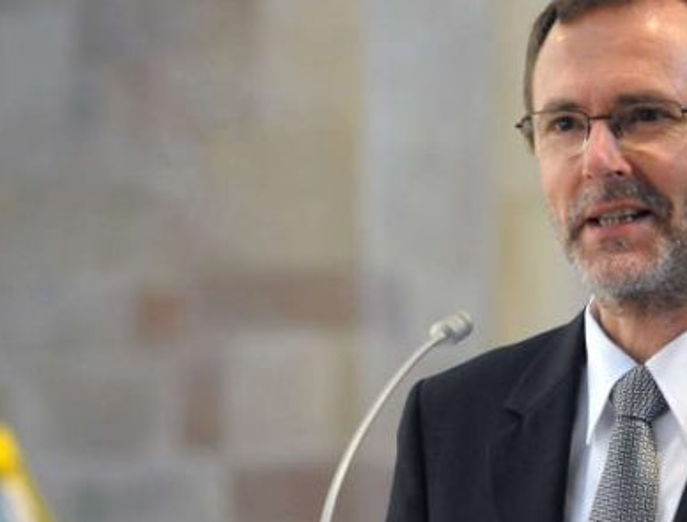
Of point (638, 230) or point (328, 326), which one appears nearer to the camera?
point (638, 230)

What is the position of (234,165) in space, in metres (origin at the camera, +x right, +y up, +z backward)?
(-0.40, 0.35, -20.86)

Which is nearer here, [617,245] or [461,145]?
[617,245]

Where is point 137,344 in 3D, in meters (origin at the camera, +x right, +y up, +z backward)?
(-0.77, -0.31, -21.38)

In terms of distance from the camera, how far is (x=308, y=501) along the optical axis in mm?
20464

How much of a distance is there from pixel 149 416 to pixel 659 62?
12.9 m

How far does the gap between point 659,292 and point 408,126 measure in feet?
40.2

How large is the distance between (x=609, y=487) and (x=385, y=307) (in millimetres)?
12322

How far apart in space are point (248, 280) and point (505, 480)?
12.5 meters

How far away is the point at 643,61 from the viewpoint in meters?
8.28

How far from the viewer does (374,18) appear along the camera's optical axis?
20.5m

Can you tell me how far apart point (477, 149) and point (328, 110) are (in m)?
0.65

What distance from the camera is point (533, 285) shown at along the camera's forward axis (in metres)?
21.2

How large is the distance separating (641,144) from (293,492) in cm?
1235

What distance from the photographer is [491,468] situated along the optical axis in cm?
844

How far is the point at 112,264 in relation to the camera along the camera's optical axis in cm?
2150

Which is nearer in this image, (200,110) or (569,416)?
(569,416)

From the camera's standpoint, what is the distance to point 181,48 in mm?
21192

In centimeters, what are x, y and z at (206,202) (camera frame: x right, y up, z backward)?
(-50, 21, -2097)

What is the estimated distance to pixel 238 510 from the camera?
20.7 metres

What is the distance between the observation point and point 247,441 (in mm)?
20719
